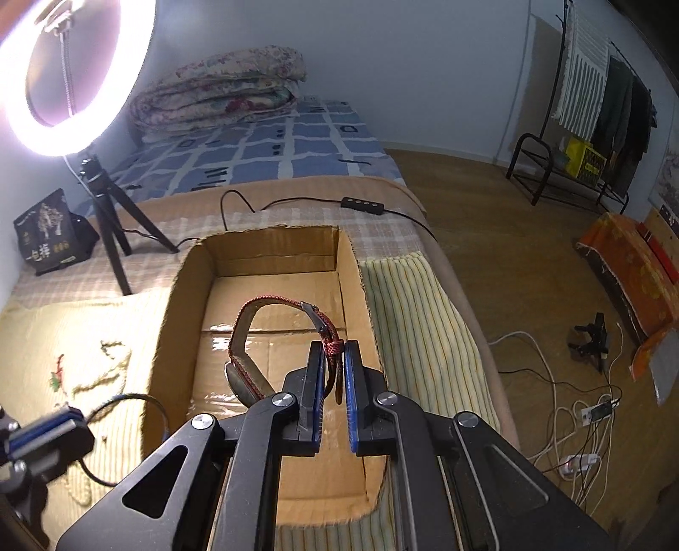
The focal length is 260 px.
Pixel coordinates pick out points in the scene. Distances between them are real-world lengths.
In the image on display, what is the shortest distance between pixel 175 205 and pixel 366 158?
0.459 meters

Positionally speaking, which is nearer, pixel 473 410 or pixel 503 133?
pixel 473 410

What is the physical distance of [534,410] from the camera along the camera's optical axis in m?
0.473

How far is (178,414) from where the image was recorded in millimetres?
176

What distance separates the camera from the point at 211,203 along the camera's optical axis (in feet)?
1.395

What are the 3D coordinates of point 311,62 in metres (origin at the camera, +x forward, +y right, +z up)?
(1.040, -0.120, 1.183)

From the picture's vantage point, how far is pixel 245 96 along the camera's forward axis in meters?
0.782

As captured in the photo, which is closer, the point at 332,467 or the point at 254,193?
the point at 332,467

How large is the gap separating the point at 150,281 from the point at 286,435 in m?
0.344

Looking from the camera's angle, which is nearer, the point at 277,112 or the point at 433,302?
the point at 433,302

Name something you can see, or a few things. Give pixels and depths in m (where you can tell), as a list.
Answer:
- open cardboard box [272, 271]: 0.302 m
- bangle [127, 396]
- watch [239, 340]: 0.122 m
- black tripod [110, 212]

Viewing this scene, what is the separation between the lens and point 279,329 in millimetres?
257

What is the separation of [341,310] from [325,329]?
0.159m

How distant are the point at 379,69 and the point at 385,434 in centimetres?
162.2

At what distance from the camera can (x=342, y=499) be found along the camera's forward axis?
15.3 centimetres

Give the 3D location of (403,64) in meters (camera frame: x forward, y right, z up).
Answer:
(1.057, 0.395, 1.233)

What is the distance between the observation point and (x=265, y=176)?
52.0 centimetres

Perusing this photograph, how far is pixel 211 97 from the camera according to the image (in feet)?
2.439
